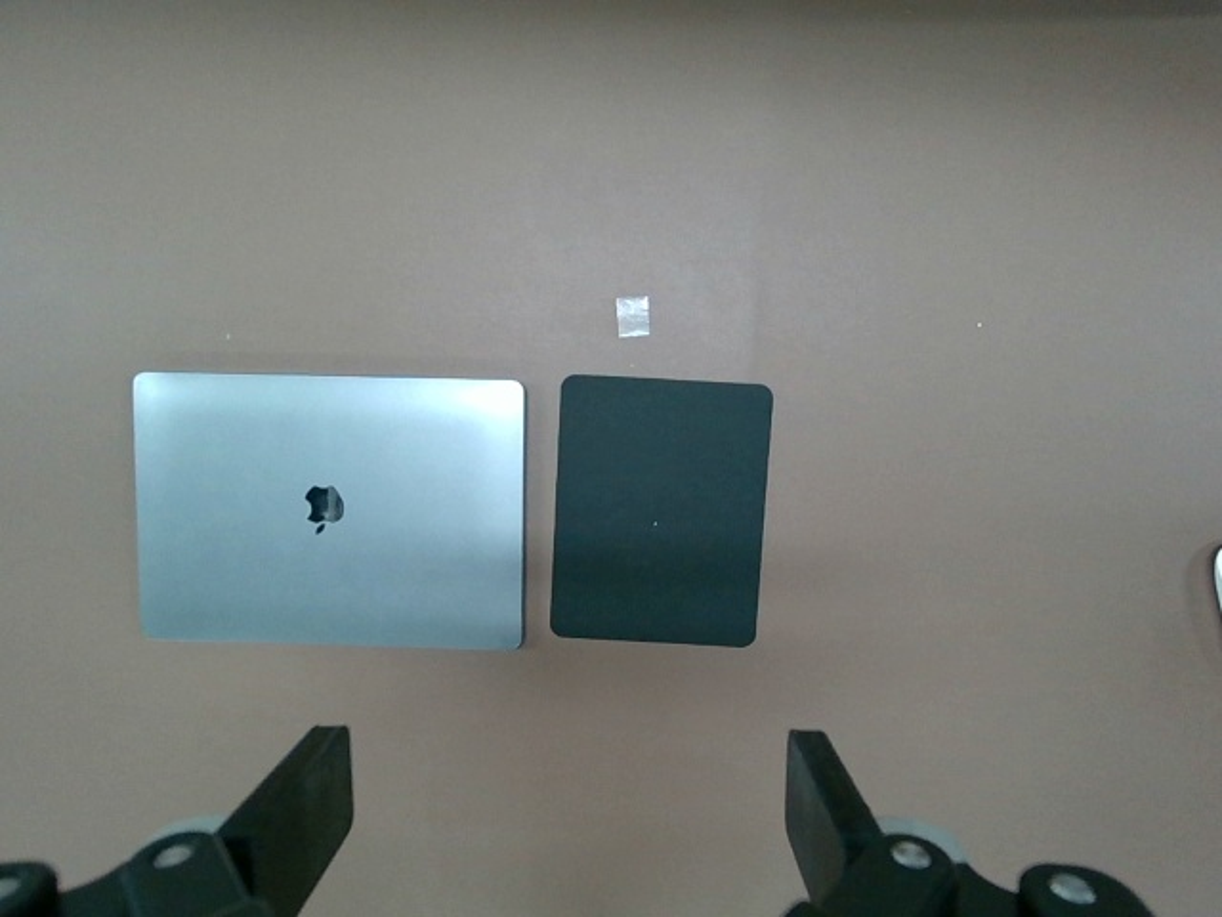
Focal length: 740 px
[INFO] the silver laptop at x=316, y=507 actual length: 30 cm
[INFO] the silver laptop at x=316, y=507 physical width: 21 cm
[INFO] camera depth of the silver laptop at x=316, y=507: 57 cm
